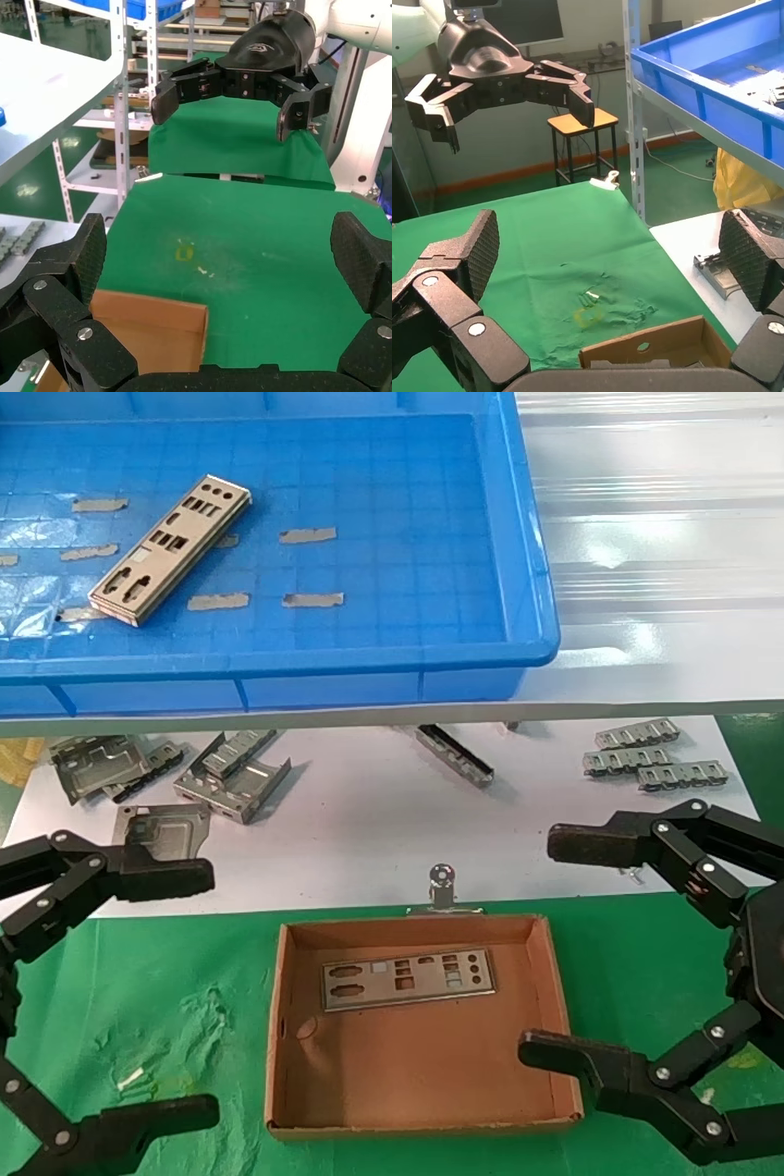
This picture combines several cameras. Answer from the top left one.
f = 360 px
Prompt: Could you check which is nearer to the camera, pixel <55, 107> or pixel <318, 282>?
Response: pixel <55, 107>

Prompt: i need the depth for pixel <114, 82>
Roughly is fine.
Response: 0.65 m

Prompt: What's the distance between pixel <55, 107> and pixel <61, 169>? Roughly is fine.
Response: 1.25 m

